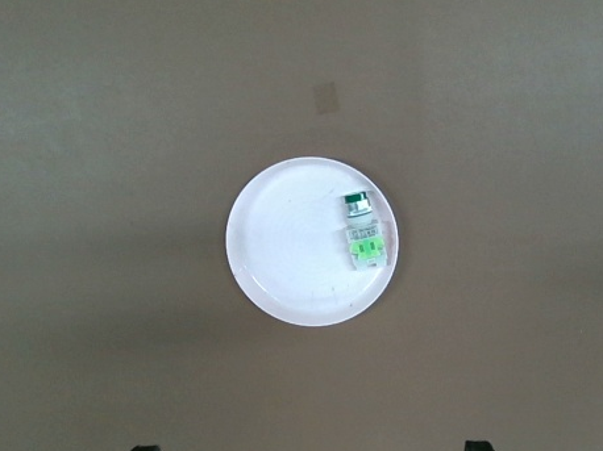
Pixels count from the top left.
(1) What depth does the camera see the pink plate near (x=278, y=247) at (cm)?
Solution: 56.5 centimeters
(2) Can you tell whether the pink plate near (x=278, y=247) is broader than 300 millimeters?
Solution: no
